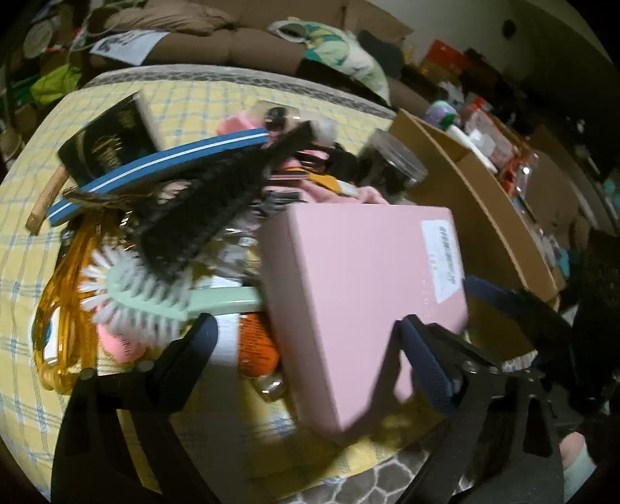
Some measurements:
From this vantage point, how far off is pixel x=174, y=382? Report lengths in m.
0.064 meters, roughly.
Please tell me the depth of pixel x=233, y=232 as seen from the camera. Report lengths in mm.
142 millimeters or so.
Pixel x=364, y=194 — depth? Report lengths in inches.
Depth: 9.9 inches.
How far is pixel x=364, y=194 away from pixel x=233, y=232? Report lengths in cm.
It comes to 16.1 centimeters.
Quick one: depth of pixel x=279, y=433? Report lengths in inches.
Depth: 4.4 inches.
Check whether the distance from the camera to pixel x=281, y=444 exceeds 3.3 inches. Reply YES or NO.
YES
